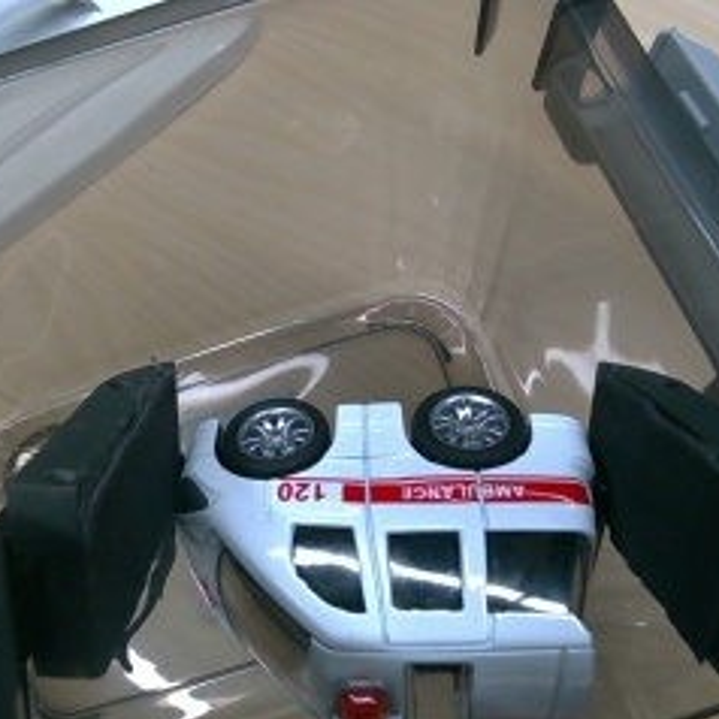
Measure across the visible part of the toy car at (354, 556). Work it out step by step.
True size ≈ 5.4 cm
Edges: (192, 559), (594, 553)
Size in the image = √((594 - 192)² + (559 - 553)²) = 402 px
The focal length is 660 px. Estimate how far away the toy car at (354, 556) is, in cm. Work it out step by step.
Distance = focal length · true size / size in the image = 660 · 5.4 / 402 = 8.9 cm
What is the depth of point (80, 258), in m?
0.279
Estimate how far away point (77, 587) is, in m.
0.066
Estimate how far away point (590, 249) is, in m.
0.148
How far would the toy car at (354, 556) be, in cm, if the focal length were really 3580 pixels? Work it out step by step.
Distance = focal length · true size / size in the image = 3580 · 5.4 / 402 = 48.1 cm
